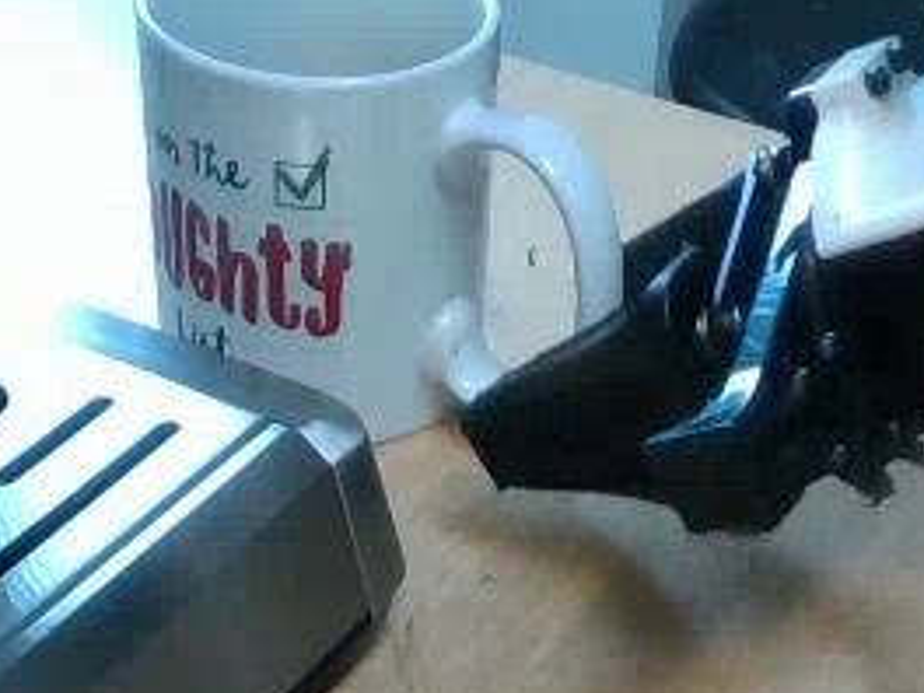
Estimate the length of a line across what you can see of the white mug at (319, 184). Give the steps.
True span ≈ 10.2 cm
Edge pixels: (150, 197), (594, 163)
Apparent span = √((594 − 150)² + (197 − 163)²) = 445 px
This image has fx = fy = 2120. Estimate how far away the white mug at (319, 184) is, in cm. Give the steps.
Depth = focal length × true span / apparent span = 2120 × 10.2 / 445 = 48.6 cm
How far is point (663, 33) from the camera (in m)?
1.39
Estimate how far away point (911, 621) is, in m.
0.46
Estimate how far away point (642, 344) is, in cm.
41.8
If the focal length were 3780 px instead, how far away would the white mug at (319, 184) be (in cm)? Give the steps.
Depth = focal length × true span / apparent span = 3780 × 10.2 / 445 = 86.6 cm
